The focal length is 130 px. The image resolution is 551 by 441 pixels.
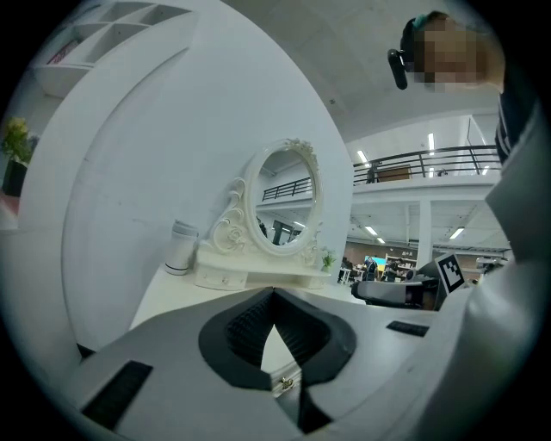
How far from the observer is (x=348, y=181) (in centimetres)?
125.8

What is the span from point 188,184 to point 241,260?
38.7cm

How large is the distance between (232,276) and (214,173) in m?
0.428

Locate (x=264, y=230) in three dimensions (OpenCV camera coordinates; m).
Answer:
(-0.051, 0.054, 0.660)

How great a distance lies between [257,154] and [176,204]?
16.81 inches

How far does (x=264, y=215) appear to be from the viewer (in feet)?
2.175

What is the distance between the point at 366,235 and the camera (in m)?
5.344

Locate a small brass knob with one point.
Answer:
[286,381]

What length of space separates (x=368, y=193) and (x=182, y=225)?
381.0 cm

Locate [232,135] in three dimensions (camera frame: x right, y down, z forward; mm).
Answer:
(-210, -414, 554)

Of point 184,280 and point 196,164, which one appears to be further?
point 196,164

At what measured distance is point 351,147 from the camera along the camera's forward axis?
168.29 inches

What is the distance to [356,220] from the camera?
4.631 metres

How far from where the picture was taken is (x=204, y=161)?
1.617ft

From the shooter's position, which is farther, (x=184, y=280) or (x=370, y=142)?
(x=370, y=142)

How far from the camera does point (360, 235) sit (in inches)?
219.19

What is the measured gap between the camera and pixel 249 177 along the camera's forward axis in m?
0.549

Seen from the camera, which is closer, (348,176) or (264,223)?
(264,223)
